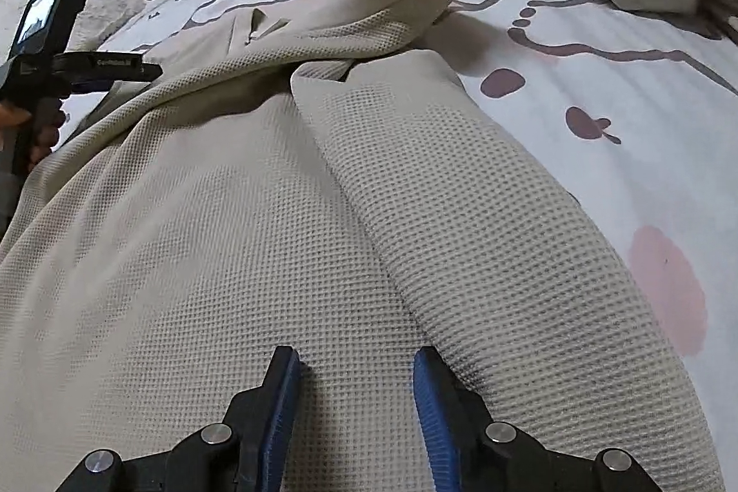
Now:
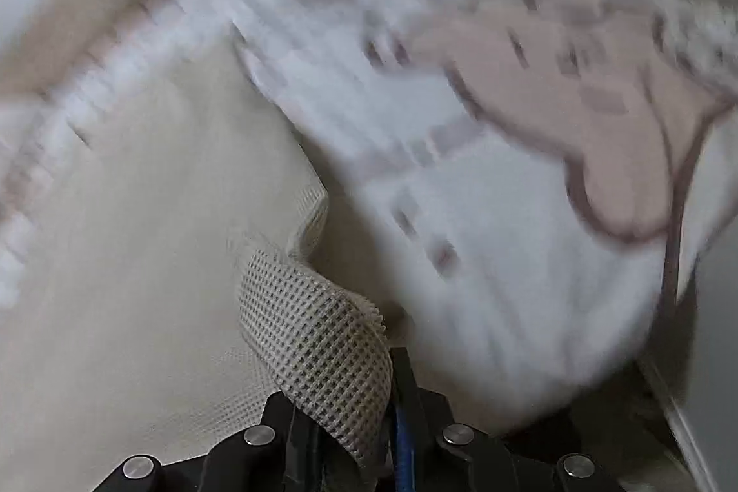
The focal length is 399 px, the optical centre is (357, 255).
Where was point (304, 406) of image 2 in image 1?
on the gripper
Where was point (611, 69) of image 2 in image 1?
out of view
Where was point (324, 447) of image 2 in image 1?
on the gripper
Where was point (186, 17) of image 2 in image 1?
out of view
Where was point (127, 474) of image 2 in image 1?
on the gripper
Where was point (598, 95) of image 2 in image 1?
out of view
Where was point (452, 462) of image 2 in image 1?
on the gripper
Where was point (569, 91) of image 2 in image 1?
out of view
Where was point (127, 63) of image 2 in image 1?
out of view
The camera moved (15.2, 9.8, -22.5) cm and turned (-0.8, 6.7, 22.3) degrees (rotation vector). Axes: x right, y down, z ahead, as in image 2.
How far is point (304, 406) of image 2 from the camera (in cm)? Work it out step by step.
Match in image 1: it moves with the camera, so can't triangulate
Depth: about 8.7 cm
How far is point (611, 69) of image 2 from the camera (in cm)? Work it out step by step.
Match in image 1: out of view, so can't triangulate
Depth: about 22.2 cm
